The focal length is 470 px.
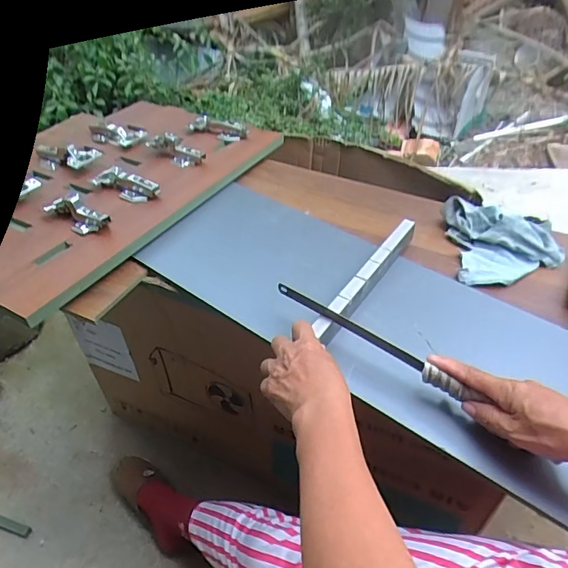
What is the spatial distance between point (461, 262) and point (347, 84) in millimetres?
1950

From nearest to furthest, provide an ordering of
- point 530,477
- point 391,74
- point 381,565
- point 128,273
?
point 381,565, point 530,477, point 128,273, point 391,74

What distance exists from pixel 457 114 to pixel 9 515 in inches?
98.31

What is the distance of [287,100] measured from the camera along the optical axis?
2.141 metres

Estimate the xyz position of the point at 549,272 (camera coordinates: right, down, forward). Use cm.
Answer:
(36.5, -1.6, 64.1)

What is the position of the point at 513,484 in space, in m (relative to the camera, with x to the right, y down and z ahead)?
(0.203, 0.177, 0.412)

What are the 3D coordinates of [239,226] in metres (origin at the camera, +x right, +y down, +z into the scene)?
(-0.069, -0.088, 0.718)

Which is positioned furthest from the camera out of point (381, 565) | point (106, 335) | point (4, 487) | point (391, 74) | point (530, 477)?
point (391, 74)

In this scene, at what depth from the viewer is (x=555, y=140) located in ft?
7.444

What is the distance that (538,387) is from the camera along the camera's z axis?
1.326 feet

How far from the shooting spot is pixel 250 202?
28.61 inches

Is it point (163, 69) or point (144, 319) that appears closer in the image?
point (144, 319)

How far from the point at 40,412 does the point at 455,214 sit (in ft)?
3.534

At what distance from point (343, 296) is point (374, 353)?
0.260 ft

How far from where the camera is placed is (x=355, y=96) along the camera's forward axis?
227.7 cm

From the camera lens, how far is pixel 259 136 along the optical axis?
90.1cm

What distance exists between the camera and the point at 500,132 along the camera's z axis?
2.183 m

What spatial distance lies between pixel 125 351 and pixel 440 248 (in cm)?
62.5

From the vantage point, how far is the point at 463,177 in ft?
6.331

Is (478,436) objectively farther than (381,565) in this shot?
Yes

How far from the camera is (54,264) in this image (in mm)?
606

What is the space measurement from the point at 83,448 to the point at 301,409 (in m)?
0.895

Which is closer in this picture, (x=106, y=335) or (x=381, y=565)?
(x=381, y=565)
